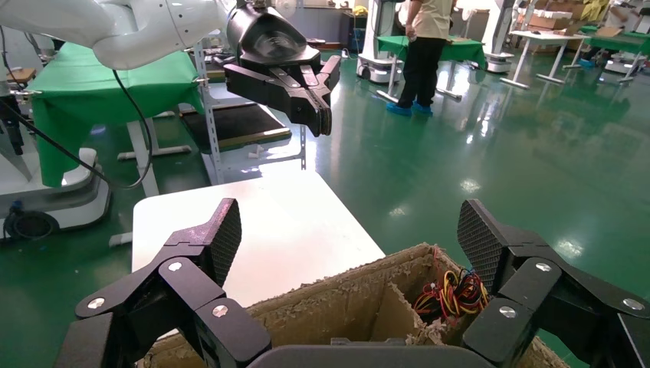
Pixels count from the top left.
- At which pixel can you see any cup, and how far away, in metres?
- This photo doesn't show any cup.
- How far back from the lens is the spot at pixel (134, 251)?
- That's 0.82 meters.
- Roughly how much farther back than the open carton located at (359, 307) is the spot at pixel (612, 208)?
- The spot at pixel (612, 208) is 1.74 meters farther back.
